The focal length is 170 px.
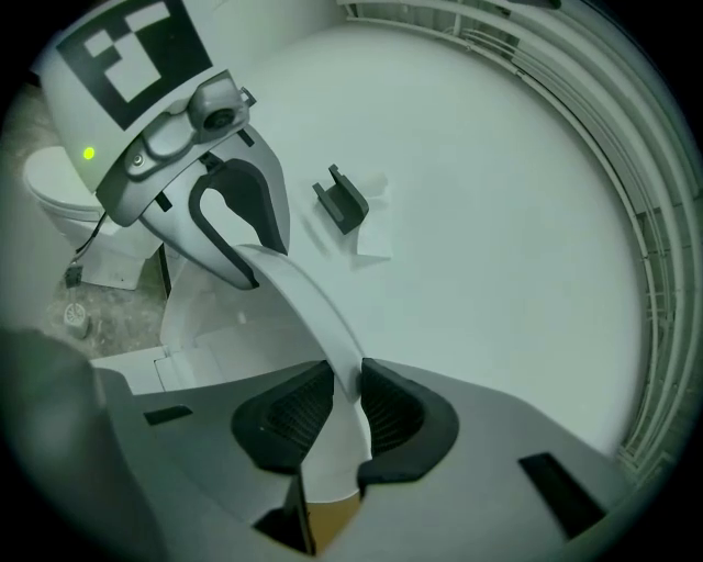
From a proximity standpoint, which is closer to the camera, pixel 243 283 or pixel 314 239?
pixel 243 283

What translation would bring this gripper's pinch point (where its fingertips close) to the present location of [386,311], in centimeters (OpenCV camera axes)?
(11.6, 4.2, 36.0)

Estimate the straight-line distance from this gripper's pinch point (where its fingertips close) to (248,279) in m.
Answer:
0.091

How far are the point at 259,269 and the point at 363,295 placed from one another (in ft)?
1.243

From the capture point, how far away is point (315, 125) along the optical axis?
1.804ft

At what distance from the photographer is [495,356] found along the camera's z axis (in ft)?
1.295

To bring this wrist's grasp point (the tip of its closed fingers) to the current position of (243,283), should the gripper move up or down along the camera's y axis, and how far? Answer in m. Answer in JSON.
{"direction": "up", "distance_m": 0.049}

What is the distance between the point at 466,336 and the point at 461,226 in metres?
0.329

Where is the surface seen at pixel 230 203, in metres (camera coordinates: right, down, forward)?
(-0.116, -0.074, 0.137)

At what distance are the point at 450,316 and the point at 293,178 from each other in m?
0.702

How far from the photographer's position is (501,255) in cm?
40.9

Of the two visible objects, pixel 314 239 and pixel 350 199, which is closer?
pixel 350 199

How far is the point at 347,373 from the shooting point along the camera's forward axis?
10.4cm

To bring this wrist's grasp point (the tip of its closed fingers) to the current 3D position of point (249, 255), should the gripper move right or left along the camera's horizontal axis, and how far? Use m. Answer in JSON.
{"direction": "left", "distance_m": 0.072}

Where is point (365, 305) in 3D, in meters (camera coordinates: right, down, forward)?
(0.050, 0.080, 0.479)

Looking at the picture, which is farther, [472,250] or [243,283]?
[472,250]

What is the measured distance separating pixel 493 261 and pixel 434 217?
0.755 feet

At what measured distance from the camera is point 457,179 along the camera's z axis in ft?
1.451

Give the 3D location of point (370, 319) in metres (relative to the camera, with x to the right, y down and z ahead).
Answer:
(0.065, 0.122, 0.473)

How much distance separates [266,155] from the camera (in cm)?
10.1

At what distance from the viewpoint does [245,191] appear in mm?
118

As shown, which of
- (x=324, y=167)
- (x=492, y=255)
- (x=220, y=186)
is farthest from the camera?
(x=324, y=167)

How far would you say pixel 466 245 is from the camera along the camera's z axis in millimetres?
432

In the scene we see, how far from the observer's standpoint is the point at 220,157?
7.7cm

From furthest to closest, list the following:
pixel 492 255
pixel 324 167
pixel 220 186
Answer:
1. pixel 324 167
2. pixel 492 255
3. pixel 220 186

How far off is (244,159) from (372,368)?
0.164 metres

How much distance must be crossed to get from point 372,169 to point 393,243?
264 millimetres
